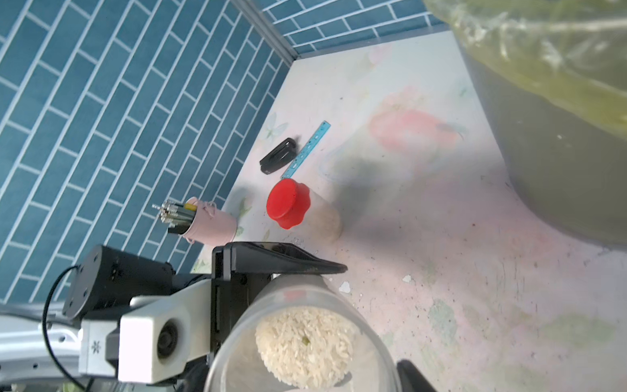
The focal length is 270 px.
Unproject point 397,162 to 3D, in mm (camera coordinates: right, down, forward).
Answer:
(140, -49, 470)

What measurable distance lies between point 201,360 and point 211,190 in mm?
692

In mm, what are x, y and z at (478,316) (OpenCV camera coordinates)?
(190, 131, 318)

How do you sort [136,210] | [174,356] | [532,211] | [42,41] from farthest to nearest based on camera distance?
[136,210] → [42,41] → [532,211] → [174,356]

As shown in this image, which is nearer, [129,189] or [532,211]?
[532,211]

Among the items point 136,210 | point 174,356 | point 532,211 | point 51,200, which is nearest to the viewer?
point 174,356

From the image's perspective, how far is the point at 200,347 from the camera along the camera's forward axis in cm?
16.0

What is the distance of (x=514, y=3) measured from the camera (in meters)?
0.115

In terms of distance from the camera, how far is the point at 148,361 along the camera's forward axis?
0.115 metres

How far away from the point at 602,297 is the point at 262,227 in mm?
529

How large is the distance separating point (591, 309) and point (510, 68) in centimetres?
28.0

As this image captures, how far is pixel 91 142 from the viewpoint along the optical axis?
23.54 inches

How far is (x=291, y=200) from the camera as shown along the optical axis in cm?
39.7

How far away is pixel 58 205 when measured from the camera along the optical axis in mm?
576

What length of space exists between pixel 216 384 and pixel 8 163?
2.444 ft

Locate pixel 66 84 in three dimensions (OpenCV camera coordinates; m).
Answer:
(-0.521, -0.217, 0.554)

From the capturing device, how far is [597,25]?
9.8cm

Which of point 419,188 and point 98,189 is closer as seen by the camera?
point 419,188

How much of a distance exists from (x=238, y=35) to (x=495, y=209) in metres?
0.732

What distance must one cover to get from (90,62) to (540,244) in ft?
2.751

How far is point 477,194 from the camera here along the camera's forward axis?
375 millimetres

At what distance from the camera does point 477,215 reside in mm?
364

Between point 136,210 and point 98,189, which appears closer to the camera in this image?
point 98,189
